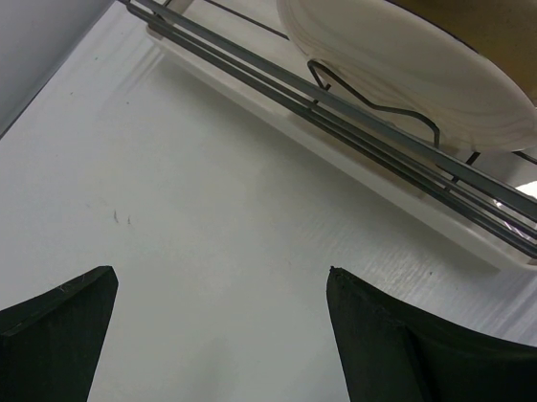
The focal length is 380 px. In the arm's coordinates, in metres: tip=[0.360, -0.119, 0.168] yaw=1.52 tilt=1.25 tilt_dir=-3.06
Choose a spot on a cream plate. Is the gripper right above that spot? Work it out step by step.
Cream plate: at (397, 59)
Spot straight below the gripper: (300, 319)
Offset right in the image ≈ 0.080 m
Offset up in the image ≈ 0.084 m
Image right, in the arm's axes = (cos(yaw), sin(yaw)) = (cos(1.52), sin(1.52)) = (0.051, 0.999)
Image up, in the arm's axes = (-sin(yaw), cos(yaw)) = (-0.999, 0.051)
Move = offset right × image right + offset up × image up = 0.080 × (0.051, 0.999) + 0.084 × (-0.999, 0.051) = (-0.080, 0.084) m
Goal = tip + move = (0.360, -0.119) + (-0.080, 0.084) = (0.280, -0.035) m
Distance to move = √((-0.080)² + 0.084²) = 0.116 m
Lined up (within 0.02 m)? 0.116 ≥ 0.02, so no
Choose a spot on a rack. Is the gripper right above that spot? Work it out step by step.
Rack: at (420, 176)
Spot straight below the gripper: (300, 319)
Offset right in the image ≈ 0.093 m
Offset up in the image ≈ 0.078 m
Image right, in the arm's axes = (cos(yaw), sin(yaw)) = (cos(1.52), sin(1.52)) = (0.051, 0.999)
Image up, in the arm's axes = (-sin(yaw), cos(yaw)) = (-0.999, 0.051)
Move = offset right × image right + offset up × image up = 0.093 × (0.051, 0.999) + 0.078 × (-0.999, 0.051) = (-0.073, 0.097) m
Goal = tip + move = (0.360, -0.119) + (-0.073, 0.097) = (0.287, -0.022) m
Distance to move = √((-0.073)² + 0.097²) = 0.121 m
Lined up (within 0.02 m)? 0.121 ≥ 0.02, so no
